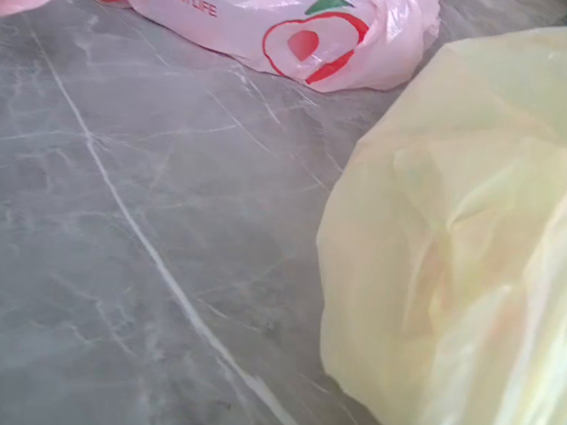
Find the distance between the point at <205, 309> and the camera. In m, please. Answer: It's about 0.252 m away.
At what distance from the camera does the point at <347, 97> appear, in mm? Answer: Maybe 320 mm.
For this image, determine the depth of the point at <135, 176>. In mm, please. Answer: About 280 mm.
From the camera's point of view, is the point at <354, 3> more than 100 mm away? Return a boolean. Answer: true
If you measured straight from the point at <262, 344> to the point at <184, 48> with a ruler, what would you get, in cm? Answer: I'd say 18.1 cm.
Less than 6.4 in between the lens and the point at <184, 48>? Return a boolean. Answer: false
